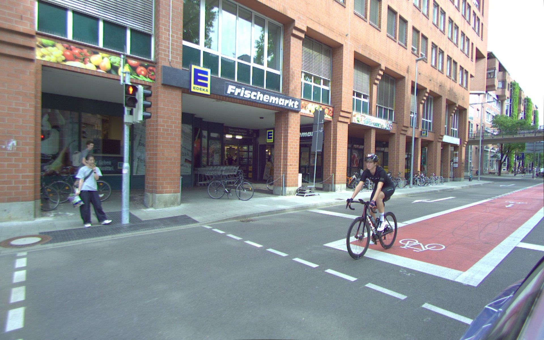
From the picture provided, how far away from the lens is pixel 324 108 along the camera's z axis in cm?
1428

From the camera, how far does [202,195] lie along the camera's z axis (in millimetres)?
11029

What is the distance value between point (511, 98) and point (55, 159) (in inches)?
3072

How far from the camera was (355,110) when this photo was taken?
16.0 metres

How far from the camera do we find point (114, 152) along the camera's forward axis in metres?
11.6

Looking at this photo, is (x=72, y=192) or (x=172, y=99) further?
(x=172, y=99)

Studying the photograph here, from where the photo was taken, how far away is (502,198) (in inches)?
552

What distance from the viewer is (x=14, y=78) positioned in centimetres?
648

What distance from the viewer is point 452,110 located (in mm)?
27368

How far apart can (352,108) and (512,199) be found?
8.79m

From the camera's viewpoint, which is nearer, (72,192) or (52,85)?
(72,192)

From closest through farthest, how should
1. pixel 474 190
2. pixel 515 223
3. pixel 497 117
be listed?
pixel 515 223 → pixel 474 190 → pixel 497 117

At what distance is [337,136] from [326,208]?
19.7 ft

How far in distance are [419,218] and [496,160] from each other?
65.8 m

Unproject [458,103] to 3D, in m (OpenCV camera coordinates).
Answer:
(18.23, -5.86, 27.00)

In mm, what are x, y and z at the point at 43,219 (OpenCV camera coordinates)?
(-5425, 1219, 6797)

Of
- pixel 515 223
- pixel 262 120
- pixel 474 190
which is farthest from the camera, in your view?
pixel 474 190

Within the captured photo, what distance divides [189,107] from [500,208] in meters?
13.0

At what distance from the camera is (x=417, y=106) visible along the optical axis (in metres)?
22.4

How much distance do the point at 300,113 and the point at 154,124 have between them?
6.67m

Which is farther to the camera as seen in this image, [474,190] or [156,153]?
[474,190]

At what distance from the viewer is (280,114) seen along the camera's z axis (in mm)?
12532

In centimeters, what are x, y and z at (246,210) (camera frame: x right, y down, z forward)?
(-68, 129, 857)
